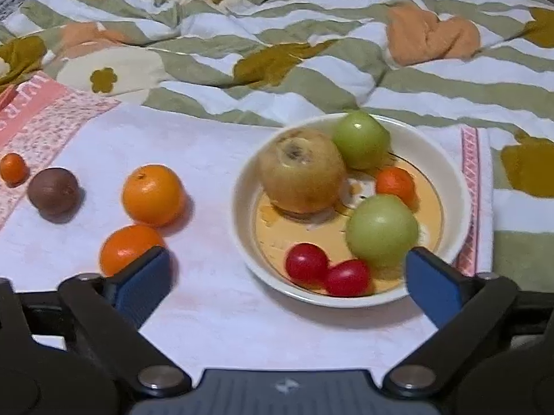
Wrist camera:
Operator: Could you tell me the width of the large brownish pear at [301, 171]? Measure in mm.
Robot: 70 millimetres
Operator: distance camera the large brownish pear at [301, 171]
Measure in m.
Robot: 0.335 metres
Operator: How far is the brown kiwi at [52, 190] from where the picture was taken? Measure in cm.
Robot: 38.5 centimetres
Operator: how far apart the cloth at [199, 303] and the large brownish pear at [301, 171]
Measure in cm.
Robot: 13.4 centimetres
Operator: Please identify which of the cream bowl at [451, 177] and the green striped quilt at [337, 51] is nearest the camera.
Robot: the cream bowl
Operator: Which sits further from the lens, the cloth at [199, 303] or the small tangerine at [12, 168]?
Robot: the small tangerine
